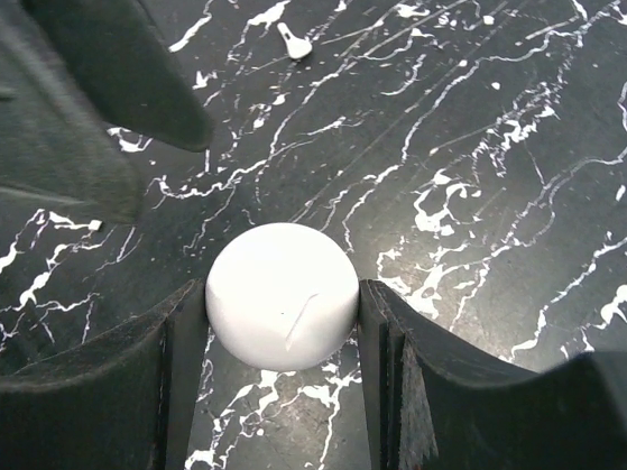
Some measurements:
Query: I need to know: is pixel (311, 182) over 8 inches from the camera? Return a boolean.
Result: true
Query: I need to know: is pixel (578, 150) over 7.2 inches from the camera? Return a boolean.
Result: true
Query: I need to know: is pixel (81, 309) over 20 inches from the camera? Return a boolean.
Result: false
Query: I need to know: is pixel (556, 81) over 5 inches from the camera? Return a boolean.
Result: true
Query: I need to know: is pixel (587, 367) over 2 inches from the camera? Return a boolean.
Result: false
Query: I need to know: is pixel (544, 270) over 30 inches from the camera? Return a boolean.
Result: false
